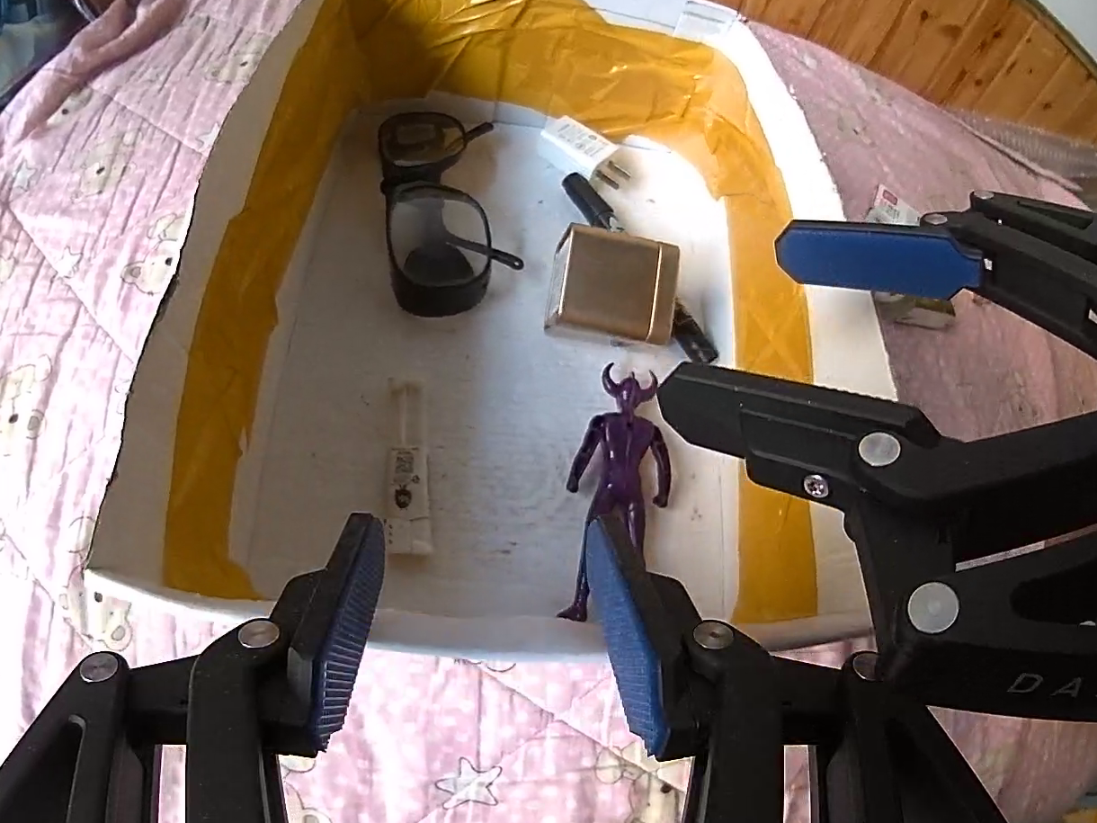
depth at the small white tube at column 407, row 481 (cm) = 22.7
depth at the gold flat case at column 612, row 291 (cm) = 23.1
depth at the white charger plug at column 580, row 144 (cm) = 30.5
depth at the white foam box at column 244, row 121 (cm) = 17.7
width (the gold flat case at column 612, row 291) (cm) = 5.5
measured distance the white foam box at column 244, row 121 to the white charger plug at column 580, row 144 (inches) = 7.9
